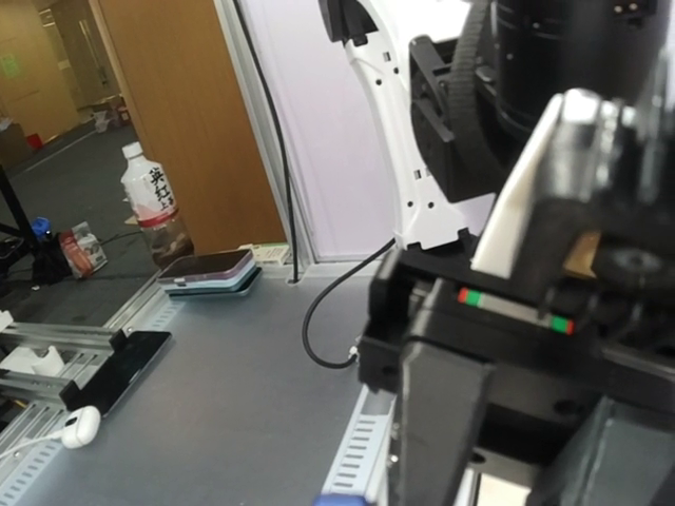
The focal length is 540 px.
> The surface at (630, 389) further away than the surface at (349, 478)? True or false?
false
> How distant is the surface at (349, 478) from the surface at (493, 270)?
37.8cm
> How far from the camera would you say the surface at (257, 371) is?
62.5cm
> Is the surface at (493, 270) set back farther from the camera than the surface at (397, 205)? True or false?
false
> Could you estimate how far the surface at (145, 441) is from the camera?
56.1cm
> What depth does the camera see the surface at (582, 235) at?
6.9cm
